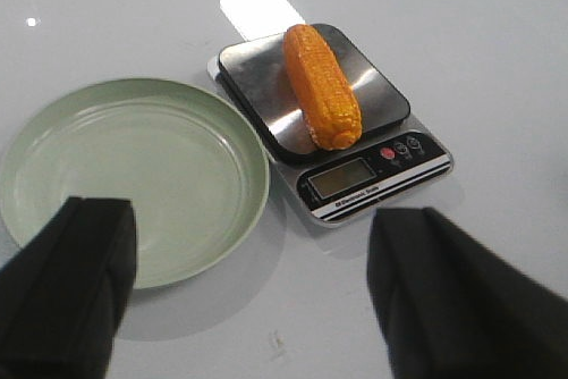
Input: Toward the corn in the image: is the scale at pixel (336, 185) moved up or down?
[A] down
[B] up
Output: B
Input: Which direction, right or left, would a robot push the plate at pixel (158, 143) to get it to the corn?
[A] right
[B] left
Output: A
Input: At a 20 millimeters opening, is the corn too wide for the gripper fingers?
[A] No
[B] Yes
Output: B
